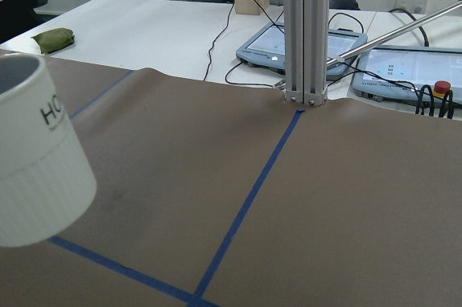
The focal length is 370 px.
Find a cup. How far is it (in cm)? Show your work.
Position in the image: (38, 177)
Edges: (39, 56), (39, 240)
Size in the image = 240 - 56 = 184 px
Real size ~ 12.9 cm
Depth = focal length * real size / size in the image = 370 * 12.9 / 184 = 25.9 cm
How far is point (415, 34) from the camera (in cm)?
100.7
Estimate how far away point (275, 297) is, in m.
0.38
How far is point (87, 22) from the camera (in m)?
1.42
